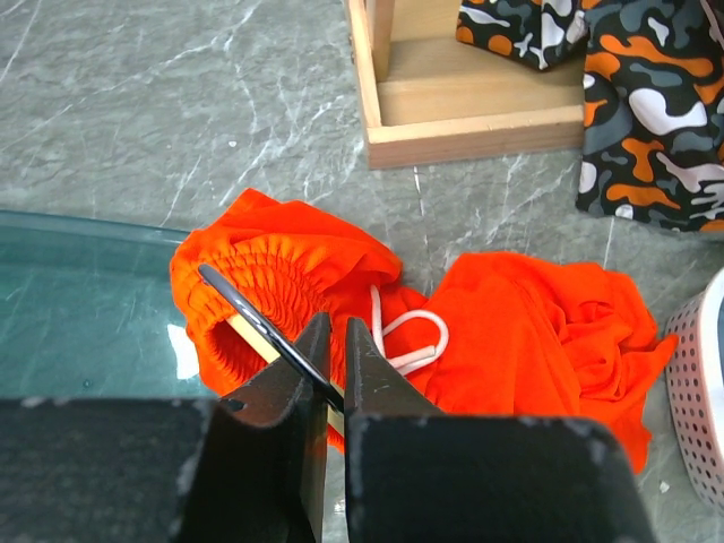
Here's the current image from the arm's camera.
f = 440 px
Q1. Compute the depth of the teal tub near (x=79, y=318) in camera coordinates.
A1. 40.2 cm.

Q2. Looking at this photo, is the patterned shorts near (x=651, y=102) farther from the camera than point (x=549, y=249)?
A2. No.

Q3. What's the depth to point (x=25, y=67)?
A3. 46.4 cm.

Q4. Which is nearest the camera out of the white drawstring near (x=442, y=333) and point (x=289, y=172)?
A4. The white drawstring near (x=442, y=333).

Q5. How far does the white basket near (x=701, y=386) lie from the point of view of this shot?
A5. 32.5 cm.

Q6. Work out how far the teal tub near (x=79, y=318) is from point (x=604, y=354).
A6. 44.9 cm.

